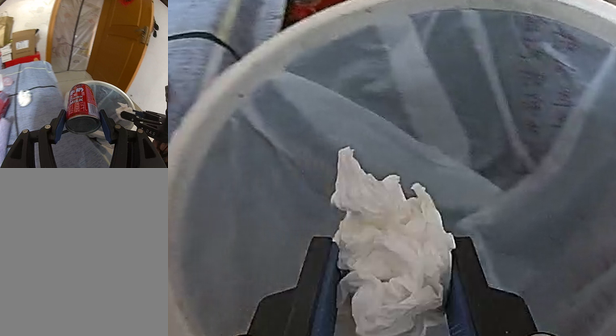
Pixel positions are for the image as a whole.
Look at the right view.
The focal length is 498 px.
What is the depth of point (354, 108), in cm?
29.9
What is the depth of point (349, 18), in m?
0.275
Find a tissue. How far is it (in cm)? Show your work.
Position in the image: (391, 259)
Edge pixels: (339, 253), (450, 253)
Size in the image = 450 - 339 = 111 px
Real size: about 2.5 cm
Depth = focal length * real size / size in the image = 498 * 2.5 / 111 = 11.2 cm
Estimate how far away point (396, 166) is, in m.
0.322
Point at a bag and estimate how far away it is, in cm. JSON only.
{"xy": [592, 153], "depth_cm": 25.7}
